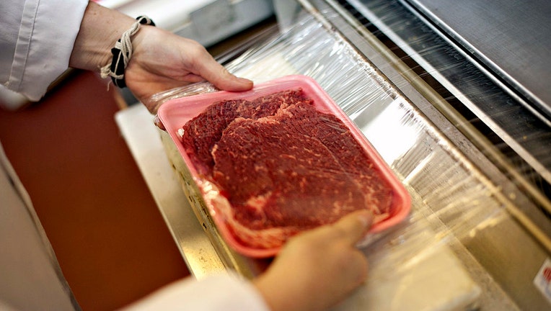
**Who is nearer to the camera, the packaged steak located at [280, 162] or the spot at [254, 60]?
A: the spot at [254, 60]
B: the packaged steak located at [280, 162]**
B

**Is the spot at [485, 256] at a shallower depth than the spot at [358, 7]?
A: Yes
B: No**
A

**What is the direct line distance between the spot at [358, 7] and the spot at [485, 256]?
A: 112 cm
B: 15 cm
C: 57 cm
D: 29 cm**
D

**What depth does the camera see the beaded bracelet located at [122, 53] at?
A: 40 cm
B: 64 cm**
B

